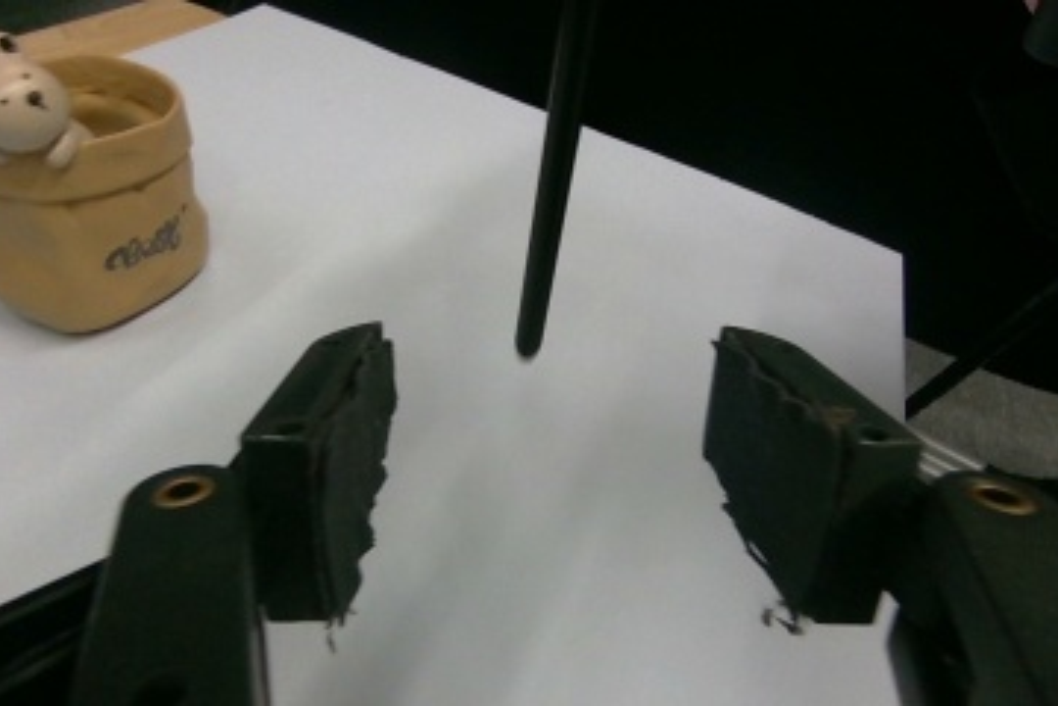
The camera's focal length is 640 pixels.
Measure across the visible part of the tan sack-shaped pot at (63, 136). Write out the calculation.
Physical size ≈ 9.4 cm
Opposite edges: (43, 65), (120, 318)
Apparent size = sqrt((120 - 43)^2 + (318 - 65)^2) = 264 px
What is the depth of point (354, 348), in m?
0.092
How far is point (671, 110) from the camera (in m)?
0.812
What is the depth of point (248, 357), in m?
0.258
